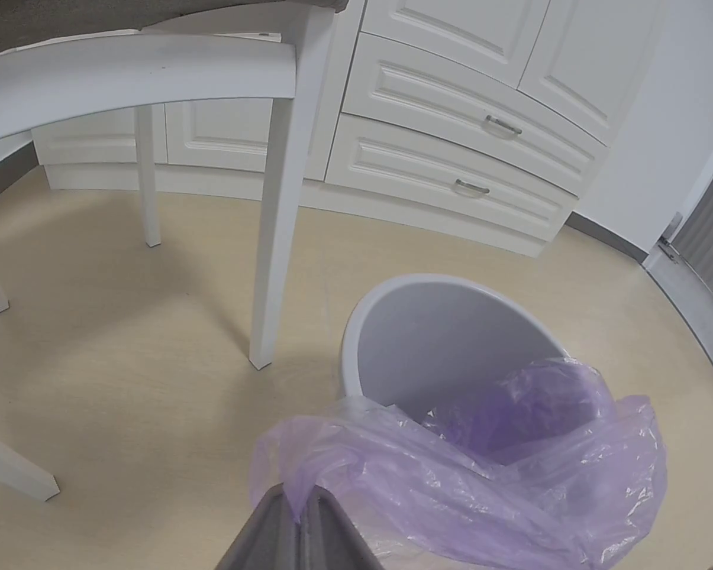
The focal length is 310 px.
(1) Point (499,318) or point (436,97), which one's closer?
Solution: point (499,318)
(2) Say how far point (499,318) is from point (426,298). Answer in mm. Number only.
Solution: 79
(3) What is the depth value of point (14,343)? Answer in mm. Number only.
Solution: 288
(4) Is it more than 300 millimetres from the camera to point (43,145)? Answer yes or no.
Solution: yes
(5) Next, the distance between point (184,150) and point (79,379). Answer in mm. Number only.
Solution: 587
